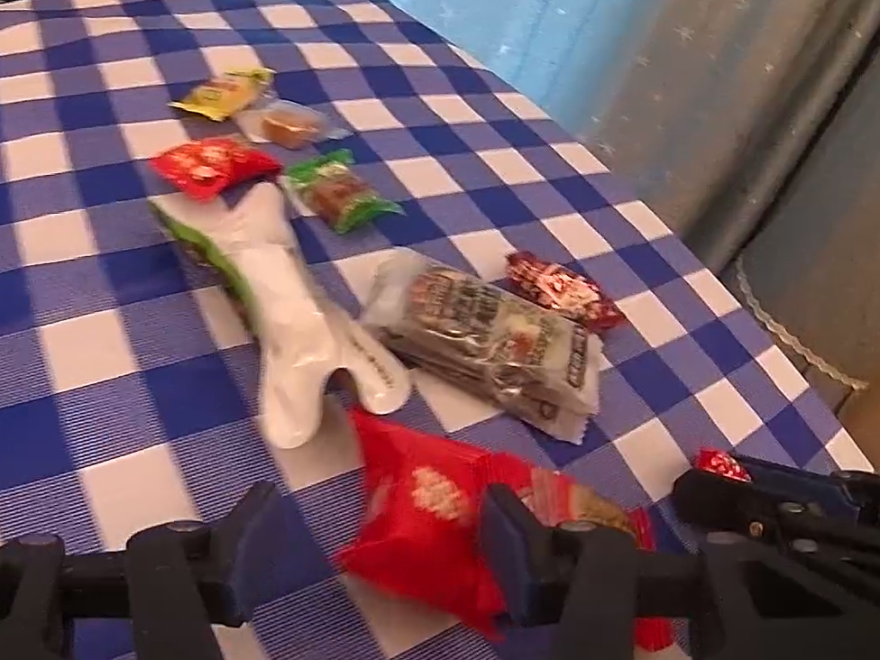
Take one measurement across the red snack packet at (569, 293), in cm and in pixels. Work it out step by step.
True size ≈ 5.4 cm
Edges: (506, 263), (624, 320)
Size in pixels = sqrt((624 - 506)^2 + (320 - 263)^2) = 131 px
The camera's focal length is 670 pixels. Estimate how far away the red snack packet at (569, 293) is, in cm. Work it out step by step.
Distance from the camera = focal length * true size / size in pixels = 670 * 5.4 / 131 = 27.6 cm
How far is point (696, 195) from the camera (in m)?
1.11
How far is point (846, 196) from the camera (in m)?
0.91
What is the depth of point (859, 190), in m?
0.89
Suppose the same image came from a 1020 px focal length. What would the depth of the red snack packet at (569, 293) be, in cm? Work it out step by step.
Distance from the camera = focal length * true size / size in pixels = 1020 * 5.4 / 131 = 42.0 cm
